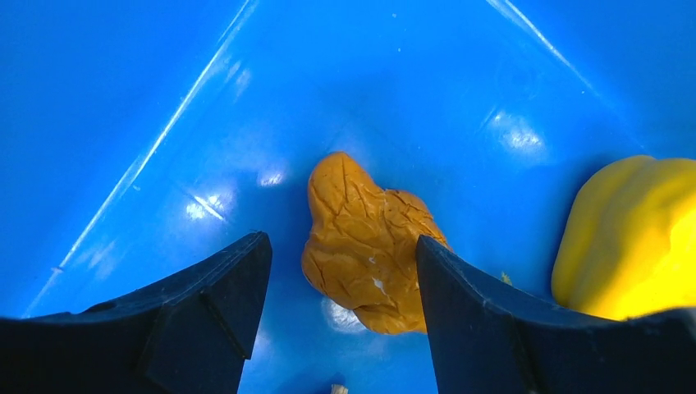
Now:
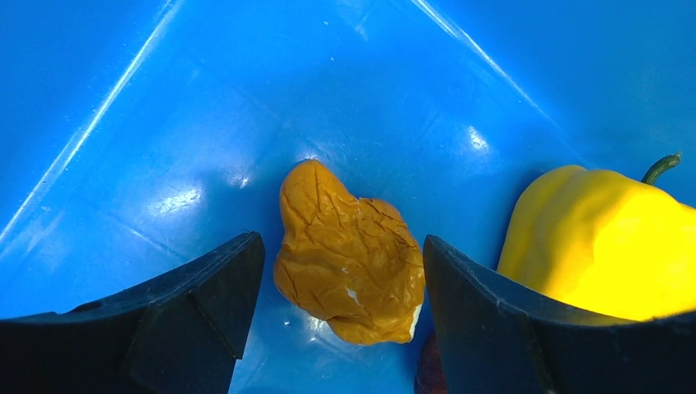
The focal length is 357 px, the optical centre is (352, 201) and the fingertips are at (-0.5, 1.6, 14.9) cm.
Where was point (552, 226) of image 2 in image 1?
[621, 215]
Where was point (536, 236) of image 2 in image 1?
[602, 226]
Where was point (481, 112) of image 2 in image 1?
[541, 108]
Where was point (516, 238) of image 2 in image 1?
[578, 228]
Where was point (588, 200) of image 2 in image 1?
[662, 188]
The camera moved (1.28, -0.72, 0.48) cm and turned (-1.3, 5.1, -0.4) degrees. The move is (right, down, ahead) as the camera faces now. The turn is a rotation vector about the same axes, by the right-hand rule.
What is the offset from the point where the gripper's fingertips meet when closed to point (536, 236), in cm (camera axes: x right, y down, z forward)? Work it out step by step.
Same point in image 1: (602, 226)
Lens distortion: small, but the shift is too small to rely on once the turn is undone
Depth by eye: about 15.7 cm
Right of the camera = (x - centre x) * depth / focal length = (536 - 352) * 15.7 / 357 = 8.1 cm
Down from the camera = (y - centre y) * depth / focal length = (236 - 201) * 15.7 / 357 = 1.5 cm
From the fingertips = (right, down, depth) - fingertips = (8.1, 1.5, 15.7) - (-0.5, 1.6, 14.9) = (8.6, -0.1, 0.8) cm
Between the fingers? no
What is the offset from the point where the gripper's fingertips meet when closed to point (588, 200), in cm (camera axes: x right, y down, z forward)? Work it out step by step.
Same point in image 1: (662, 188)
Lens distortion: small, but the shift is too small to rely on once the turn is undone
Depth by eye: about 13.9 cm
Right of the camera = (x - centre x) * depth / focal length = (588 - 352) * 13.9 / 357 = 9.2 cm
Down from the camera = (y - centre y) * depth / focal length = (200 - 201) * 13.9 / 357 = 0.0 cm
From the fingertips = (right, down, depth) - fingertips = (9.2, 0.0, 13.9) - (-0.5, 1.6, 14.9) = (9.7, -1.6, -1.0) cm
Between the fingers? no
